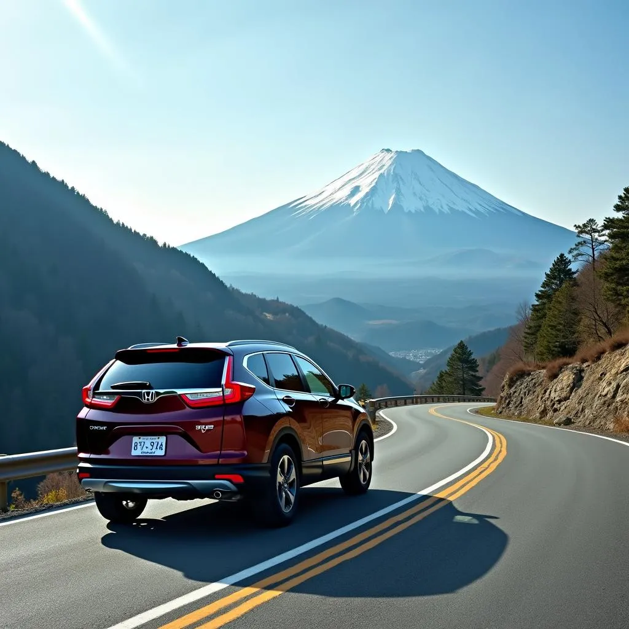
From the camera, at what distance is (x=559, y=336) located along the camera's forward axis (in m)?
69.8

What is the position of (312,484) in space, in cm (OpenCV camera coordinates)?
(-2, 249, 1146)

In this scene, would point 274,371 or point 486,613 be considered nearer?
point 486,613

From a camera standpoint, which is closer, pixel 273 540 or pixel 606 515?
pixel 273 540

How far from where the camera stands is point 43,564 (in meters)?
6.26

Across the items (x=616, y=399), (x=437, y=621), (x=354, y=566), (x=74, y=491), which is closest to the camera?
(x=437, y=621)

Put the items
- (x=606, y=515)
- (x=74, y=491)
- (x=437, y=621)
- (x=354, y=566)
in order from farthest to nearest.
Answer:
(x=74, y=491) > (x=606, y=515) > (x=354, y=566) > (x=437, y=621)

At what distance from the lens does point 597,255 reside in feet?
228

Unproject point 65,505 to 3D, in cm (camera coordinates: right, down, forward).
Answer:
(-306, 235, 960)

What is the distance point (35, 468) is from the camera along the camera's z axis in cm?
967

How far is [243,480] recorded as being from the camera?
709cm

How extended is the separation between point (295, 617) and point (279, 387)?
11.6 feet

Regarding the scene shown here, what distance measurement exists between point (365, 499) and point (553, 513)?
228 cm

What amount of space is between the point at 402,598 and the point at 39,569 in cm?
285

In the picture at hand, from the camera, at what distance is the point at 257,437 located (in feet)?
23.9

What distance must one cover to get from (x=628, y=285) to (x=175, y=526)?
47329mm

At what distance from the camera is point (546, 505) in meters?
9.45

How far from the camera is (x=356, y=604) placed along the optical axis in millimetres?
5152

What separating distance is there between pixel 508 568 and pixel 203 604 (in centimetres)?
257

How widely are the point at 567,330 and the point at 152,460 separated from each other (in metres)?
64.6

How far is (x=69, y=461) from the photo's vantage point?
406 inches

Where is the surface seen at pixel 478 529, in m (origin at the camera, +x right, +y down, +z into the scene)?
(1.65, 2.16, 7.85)

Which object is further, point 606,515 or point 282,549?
point 606,515
